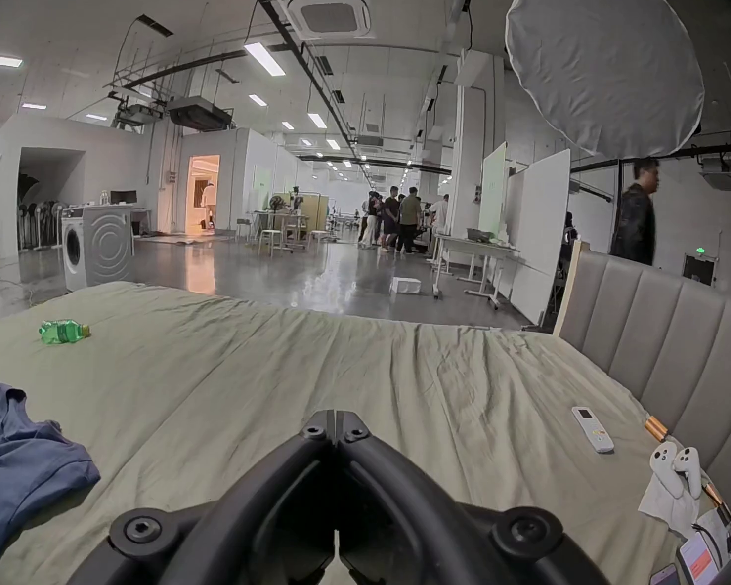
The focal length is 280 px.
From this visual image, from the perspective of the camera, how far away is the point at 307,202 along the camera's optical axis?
686.5cm

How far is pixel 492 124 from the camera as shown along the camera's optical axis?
510.4 cm

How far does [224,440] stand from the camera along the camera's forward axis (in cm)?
34.1

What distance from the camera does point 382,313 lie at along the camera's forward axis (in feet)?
8.561

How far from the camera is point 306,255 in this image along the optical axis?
5.234 m

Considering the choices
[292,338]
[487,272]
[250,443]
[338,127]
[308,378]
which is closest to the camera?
[250,443]

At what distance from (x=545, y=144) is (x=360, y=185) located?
5160 millimetres

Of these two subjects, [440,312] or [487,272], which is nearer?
[440,312]

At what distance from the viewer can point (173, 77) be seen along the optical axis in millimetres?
4680

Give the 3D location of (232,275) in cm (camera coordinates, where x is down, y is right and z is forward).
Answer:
(-22.8, -175.0, 340.5)

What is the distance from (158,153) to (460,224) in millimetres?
7754

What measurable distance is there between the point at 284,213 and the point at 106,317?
5.646m

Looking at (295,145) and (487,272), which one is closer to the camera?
(487,272)

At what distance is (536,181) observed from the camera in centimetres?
273.8

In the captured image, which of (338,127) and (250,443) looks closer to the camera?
(250,443)

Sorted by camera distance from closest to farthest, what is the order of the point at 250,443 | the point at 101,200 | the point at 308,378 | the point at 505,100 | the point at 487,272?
1. the point at 250,443
2. the point at 308,378
3. the point at 101,200
4. the point at 487,272
5. the point at 505,100

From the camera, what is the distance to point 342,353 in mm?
678

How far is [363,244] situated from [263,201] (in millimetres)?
3069

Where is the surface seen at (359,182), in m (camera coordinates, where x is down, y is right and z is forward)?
(-2.966, -0.135, 7.210)

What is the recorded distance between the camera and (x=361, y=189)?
7120 millimetres

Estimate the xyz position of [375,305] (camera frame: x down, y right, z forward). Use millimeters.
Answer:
(132, 101, 2841)

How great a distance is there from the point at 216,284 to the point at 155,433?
299.6 centimetres

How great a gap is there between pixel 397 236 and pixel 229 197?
4443mm
